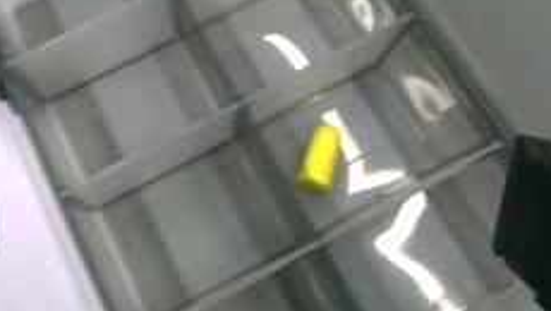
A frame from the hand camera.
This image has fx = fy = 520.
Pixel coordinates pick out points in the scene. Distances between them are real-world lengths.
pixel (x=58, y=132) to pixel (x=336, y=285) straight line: 11.8 cm
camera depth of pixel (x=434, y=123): 21.0 cm
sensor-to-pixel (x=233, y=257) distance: 19.4 cm
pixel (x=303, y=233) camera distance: 18.8 cm
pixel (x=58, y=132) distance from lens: 19.7 cm
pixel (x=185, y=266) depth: 19.2 cm
